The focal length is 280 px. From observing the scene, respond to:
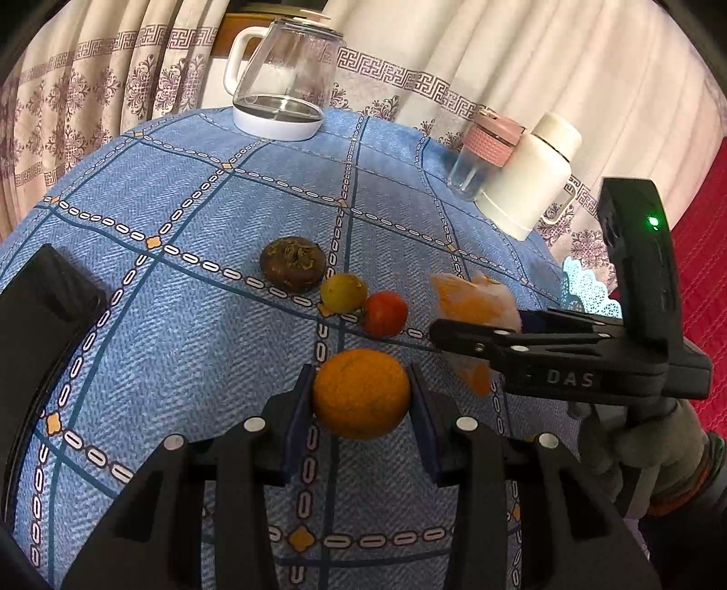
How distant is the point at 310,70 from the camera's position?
385mm

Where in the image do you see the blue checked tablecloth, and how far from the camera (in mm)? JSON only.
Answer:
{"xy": [182, 317], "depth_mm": 126}

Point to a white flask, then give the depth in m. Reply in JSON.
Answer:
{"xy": [530, 176], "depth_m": 0.375}

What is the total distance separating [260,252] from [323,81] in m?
0.474

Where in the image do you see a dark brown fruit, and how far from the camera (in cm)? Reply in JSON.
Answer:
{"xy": [292, 270], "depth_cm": 16.0}

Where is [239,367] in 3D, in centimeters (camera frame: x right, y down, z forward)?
(-5.9, 3.3, 12.3)

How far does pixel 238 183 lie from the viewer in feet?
0.732

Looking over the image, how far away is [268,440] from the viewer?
0.070m

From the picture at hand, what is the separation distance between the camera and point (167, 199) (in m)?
0.171

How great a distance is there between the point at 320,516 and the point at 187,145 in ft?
1.107

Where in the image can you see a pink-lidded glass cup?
(481, 156)

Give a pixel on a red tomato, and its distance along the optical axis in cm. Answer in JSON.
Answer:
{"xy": [385, 312], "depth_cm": 15.8}

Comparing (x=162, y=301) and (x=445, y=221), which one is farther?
(x=445, y=221)

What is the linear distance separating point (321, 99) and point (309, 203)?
388mm

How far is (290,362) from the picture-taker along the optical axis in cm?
13.8

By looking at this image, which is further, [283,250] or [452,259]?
[452,259]

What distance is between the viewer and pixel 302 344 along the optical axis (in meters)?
0.148

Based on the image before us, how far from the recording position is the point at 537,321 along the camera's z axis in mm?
175

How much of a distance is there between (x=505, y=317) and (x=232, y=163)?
280mm

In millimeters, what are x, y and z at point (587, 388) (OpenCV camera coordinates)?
(92, 37, 81)

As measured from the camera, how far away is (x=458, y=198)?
1.433 feet

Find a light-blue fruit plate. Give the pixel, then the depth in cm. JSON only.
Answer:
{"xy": [585, 291], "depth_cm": 34.9}

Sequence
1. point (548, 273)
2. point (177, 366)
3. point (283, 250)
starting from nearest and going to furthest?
point (177, 366)
point (283, 250)
point (548, 273)
